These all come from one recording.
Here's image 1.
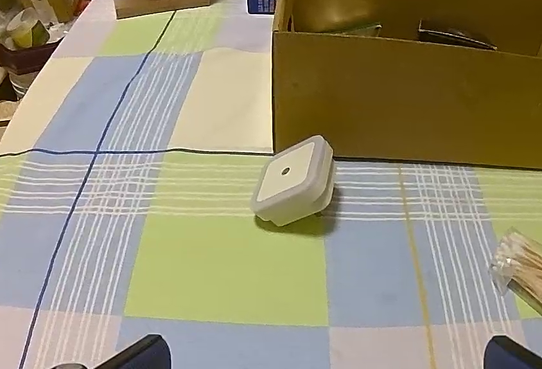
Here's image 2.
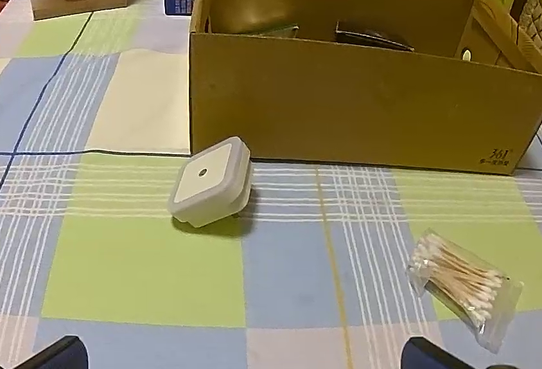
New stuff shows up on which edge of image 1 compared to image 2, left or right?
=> left
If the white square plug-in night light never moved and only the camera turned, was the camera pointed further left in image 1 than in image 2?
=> yes
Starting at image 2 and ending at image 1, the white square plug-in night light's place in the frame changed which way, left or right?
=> right
